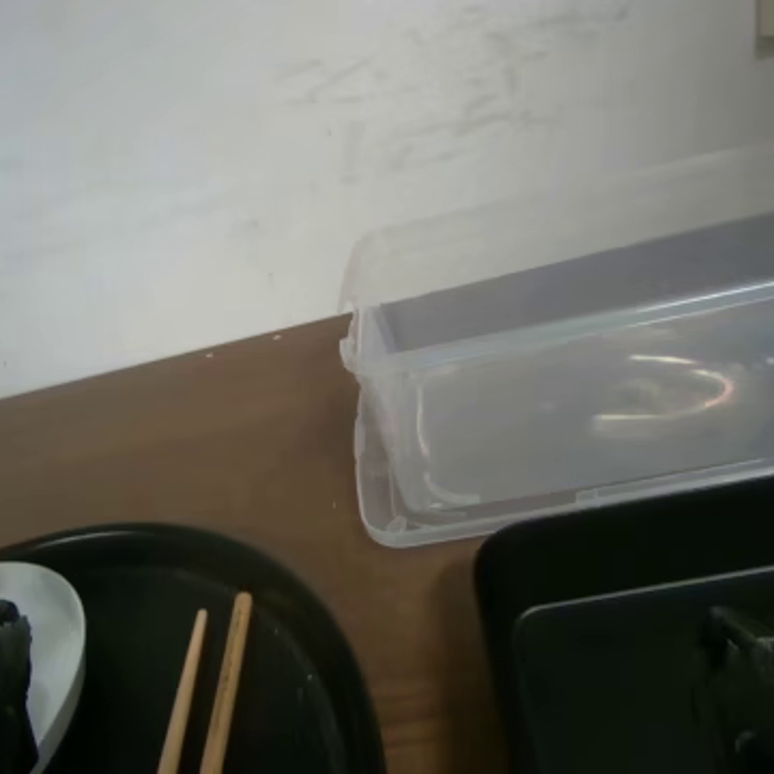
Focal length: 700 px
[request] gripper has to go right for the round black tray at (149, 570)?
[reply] No.
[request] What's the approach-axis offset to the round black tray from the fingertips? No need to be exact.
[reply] 230mm.
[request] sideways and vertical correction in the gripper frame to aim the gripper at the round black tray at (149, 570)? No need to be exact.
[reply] Left 113mm / down 179mm.
